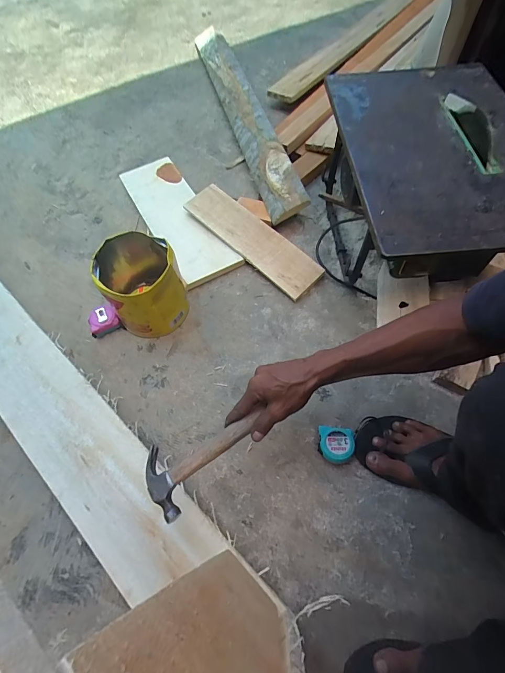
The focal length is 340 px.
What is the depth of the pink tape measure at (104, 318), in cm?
71.7
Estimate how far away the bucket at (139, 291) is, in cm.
67.7
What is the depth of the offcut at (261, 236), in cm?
78.4
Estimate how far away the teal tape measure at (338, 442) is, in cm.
57.8
